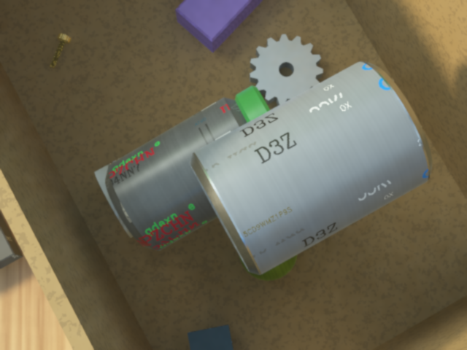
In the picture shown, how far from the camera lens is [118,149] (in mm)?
594

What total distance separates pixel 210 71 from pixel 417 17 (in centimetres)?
16.6

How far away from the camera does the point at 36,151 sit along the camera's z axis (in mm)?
529

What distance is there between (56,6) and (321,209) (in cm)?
30.1

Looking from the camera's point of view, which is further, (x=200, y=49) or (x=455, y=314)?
(x=200, y=49)

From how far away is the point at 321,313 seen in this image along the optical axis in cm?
57.5

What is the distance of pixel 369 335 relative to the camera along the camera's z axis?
57.3cm

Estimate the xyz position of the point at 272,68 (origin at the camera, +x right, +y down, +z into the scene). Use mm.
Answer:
(28, -76, 592)

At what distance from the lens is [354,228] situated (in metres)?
0.585

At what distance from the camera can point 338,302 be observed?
577 millimetres

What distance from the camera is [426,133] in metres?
0.596

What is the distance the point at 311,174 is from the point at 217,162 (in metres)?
0.047

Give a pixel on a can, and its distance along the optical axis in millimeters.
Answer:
[314, 165], 406 millimeters

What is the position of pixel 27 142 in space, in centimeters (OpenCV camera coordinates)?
(-12.7, -2.0, 51.0)

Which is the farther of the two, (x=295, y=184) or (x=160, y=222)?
(x=160, y=222)

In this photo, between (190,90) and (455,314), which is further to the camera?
(190,90)

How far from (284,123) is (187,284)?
0.657ft

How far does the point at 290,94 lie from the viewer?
0.588 meters
